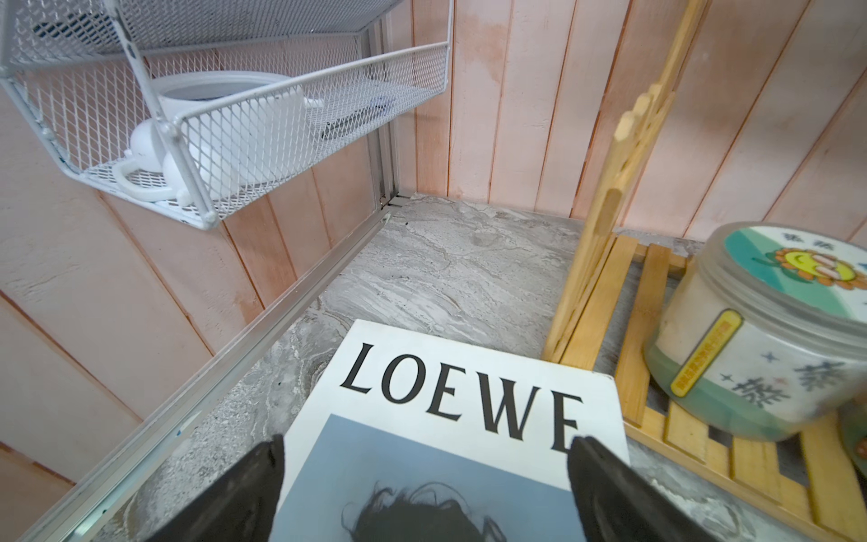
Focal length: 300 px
the sunflower jar approach-axis distance ahead of gripper (meters): 0.055
the sunflower jar left or right of hand: right
the magazine depth from viewpoint (meters): 0.161
